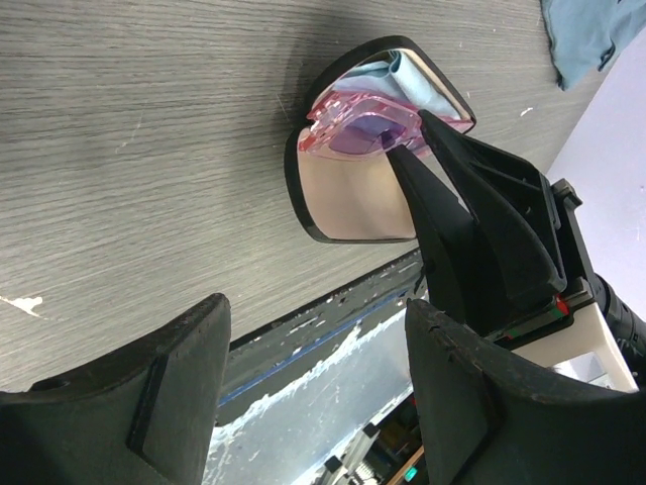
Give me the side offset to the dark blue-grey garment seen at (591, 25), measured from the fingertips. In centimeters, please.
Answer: My estimate is 26.7 cm to the right.
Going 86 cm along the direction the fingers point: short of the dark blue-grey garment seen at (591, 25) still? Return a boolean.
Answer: false
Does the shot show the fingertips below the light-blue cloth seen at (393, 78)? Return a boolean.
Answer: True.
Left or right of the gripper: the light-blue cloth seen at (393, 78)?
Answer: Easy: right.
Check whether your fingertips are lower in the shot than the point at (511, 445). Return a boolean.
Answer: False.
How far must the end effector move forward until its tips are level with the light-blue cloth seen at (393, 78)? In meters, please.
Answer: Approximately 0.128 m.
